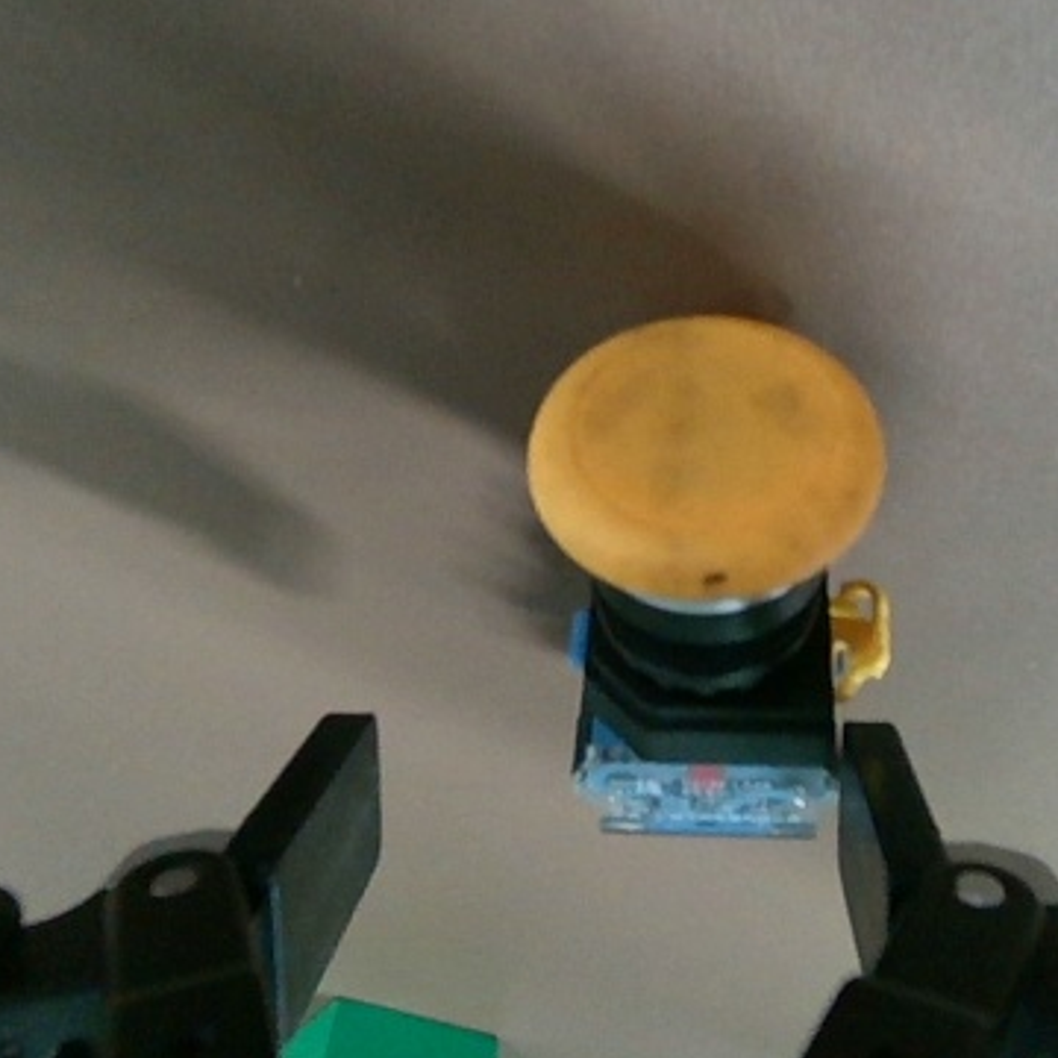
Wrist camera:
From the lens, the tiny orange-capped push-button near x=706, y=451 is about 11.9 cm away.
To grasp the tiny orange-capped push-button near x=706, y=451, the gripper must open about 3.7 cm.
